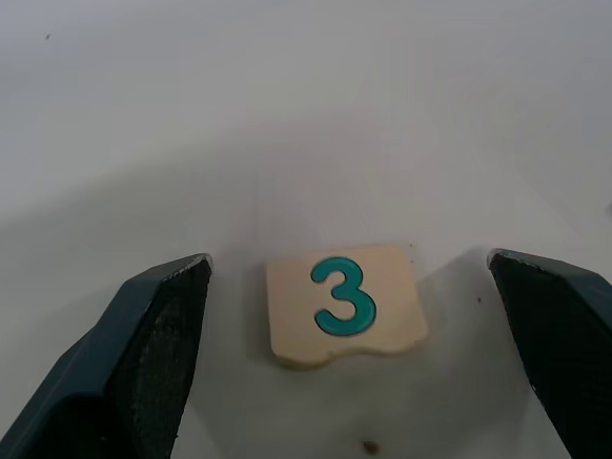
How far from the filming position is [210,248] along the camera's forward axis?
0.111 meters

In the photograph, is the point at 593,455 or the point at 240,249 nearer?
the point at 593,455

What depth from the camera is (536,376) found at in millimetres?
85

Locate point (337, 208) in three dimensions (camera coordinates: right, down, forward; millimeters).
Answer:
(9, -6, 118)

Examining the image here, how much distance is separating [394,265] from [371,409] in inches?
1.38

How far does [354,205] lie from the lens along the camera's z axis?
0.390 ft

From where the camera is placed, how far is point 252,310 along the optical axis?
101 mm

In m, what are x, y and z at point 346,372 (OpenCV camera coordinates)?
(0.009, 0.032, 0.093)

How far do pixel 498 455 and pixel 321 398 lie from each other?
37 mm

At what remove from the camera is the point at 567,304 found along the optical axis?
0.231 feet

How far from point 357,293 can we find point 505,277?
0.113 ft

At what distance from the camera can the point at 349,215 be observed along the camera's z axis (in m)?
0.117

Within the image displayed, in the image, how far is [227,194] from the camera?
12.2 centimetres

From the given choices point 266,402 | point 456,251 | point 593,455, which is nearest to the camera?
point 593,455

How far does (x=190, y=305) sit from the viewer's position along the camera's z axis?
3.43 inches

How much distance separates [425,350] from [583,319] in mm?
36

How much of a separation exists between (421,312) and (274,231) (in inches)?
1.72

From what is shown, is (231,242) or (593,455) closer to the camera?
(593,455)

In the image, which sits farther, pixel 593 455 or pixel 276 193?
pixel 276 193

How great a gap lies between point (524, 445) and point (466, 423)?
11 mm

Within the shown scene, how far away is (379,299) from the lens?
10.0 cm

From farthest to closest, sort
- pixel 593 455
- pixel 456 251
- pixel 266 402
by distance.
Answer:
pixel 456 251 > pixel 266 402 > pixel 593 455

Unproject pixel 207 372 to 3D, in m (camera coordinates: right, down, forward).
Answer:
(-0.022, 0.032, 0.093)
